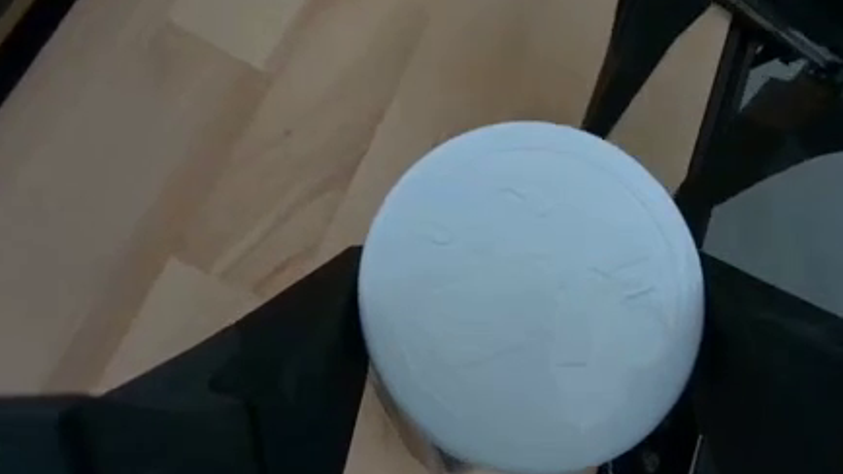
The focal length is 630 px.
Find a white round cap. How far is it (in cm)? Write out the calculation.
Location: (533, 286)
Endpoints: (531, 123), (531, 473)
Size in pixels = 473 − 123 = 350 px
Real size ≈ 4.8 cm
Distance = focal length × real size / size in pixels = 630 × 4.8 / 350 = 8.6 cm
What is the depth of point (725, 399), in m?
0.083
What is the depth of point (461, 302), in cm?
8.6
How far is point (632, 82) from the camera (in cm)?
22.5
